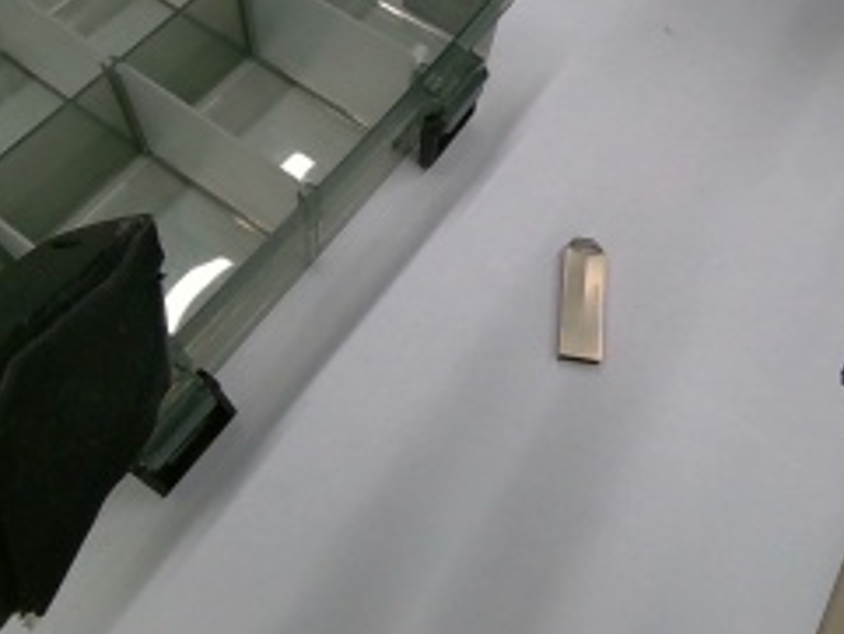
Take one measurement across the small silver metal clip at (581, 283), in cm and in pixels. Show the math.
True size ≈ 3.7 cm
Endpoints: (581, 239), (581, 359)
Size in the image = 359 − 239 = 120 px
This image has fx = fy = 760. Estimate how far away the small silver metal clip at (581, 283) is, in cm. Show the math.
Depth = focal length × true size ÷ size in the image = 760 × 3.7 ÷ 120 = 23.4 cm
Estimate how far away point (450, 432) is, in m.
0.204
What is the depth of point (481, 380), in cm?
21.2
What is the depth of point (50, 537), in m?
0.070
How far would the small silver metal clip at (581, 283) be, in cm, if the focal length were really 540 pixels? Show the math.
Depth = focal length × true size ÷ size in the image = 540 × 3.7 ÷ 120 = 16.6 cm
